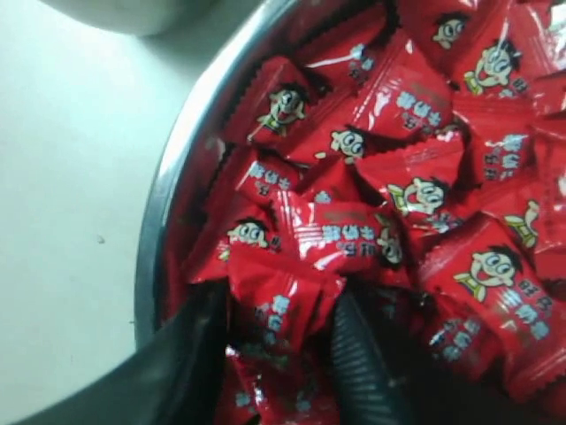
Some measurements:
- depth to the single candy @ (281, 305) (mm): 112
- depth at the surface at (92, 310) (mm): 179
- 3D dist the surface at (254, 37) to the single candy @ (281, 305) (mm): 73
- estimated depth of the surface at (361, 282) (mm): 122
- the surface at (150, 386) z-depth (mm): 68
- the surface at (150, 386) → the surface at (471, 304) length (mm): 83
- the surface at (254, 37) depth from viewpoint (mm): 122
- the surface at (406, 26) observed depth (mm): 131
